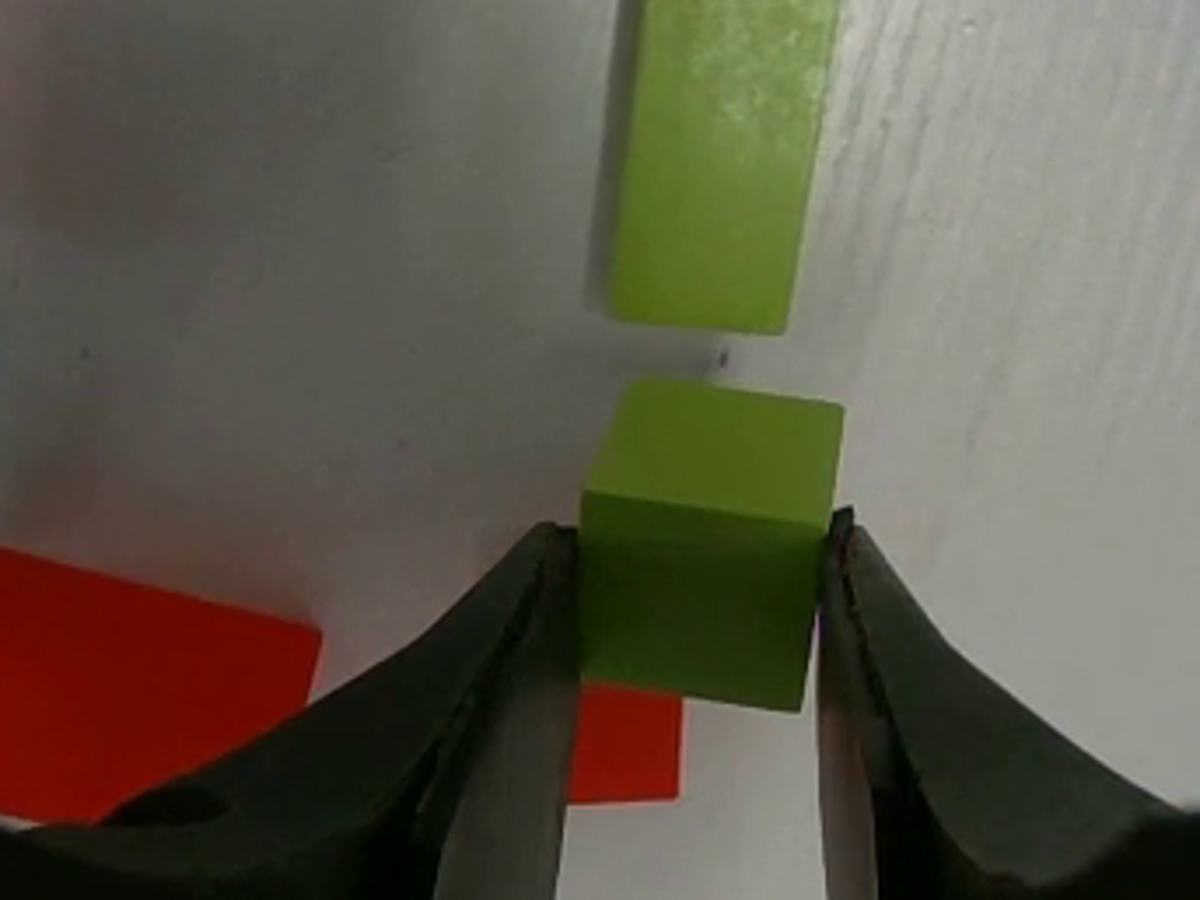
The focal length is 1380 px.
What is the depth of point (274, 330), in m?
0.19
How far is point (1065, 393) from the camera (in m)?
0.21
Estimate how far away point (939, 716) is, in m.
0.09
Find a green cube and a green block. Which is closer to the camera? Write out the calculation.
Green cube: at (708, 495), depth ~ 14.4 cm
Green block: at (739, 15), depth ~ 16.9 cm
Compare the depths: 14.4 < 16.9
Closer: green cube
